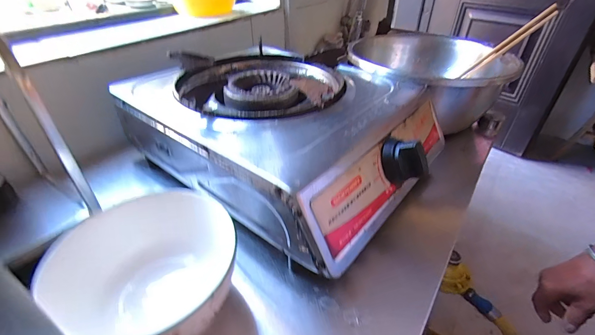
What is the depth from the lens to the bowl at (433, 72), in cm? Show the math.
Edge pixels: (349, 62), (523, 63)
Real size parallel to the image plane ≈ 30.7 cm
Size in the image = √((523 - 349)² + (63 - 62)²) = 174 px
Focal length ≈ 300 px
Distance from the camera = focal length · real size / size in the image = 300 · 30.7 / 174 = 52.9 cm
